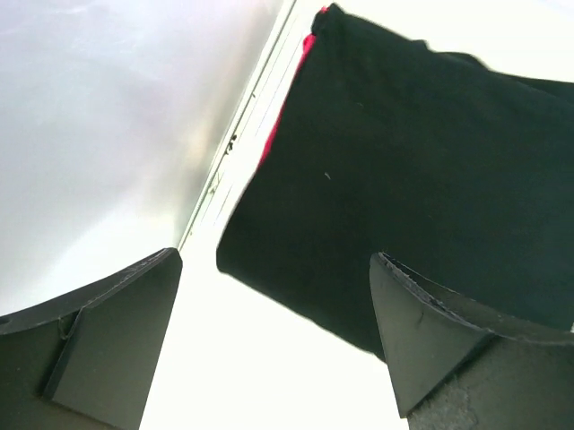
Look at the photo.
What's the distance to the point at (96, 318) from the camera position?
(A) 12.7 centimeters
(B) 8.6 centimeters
(B)

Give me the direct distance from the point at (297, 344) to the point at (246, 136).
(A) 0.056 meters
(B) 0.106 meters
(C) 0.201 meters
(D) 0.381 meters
(C)

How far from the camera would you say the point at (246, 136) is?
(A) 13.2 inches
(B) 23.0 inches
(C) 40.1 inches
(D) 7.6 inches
(A)

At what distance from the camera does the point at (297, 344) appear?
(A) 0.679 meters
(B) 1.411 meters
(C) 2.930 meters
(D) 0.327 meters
(D)

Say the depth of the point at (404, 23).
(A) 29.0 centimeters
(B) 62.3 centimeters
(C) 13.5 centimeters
(A)

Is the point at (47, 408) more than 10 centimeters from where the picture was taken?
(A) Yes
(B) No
(B)

